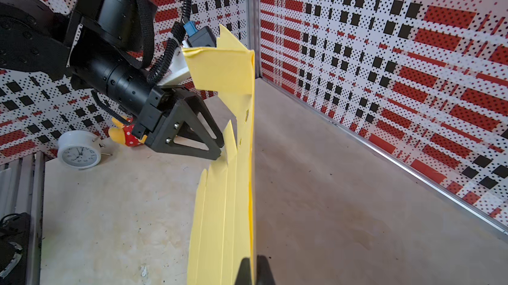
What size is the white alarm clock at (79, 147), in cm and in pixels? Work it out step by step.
Real size ≈ 9.5 cm
Opposite edges: (79, 130), (79, 168)
Apparent size = 168 - 130 = 38 px
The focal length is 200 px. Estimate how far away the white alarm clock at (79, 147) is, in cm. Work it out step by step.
Distance = focal length × real size / apparent size = 200 × 9.5 / 38 = 50.0 cm
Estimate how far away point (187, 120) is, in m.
0.24
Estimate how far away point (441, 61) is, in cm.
37.8
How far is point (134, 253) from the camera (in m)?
0.38
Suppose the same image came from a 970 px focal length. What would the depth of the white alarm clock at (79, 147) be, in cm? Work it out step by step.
Distance = focal length × real size / apparent size = 970 × 9.5 / 38 = 242.5 cm
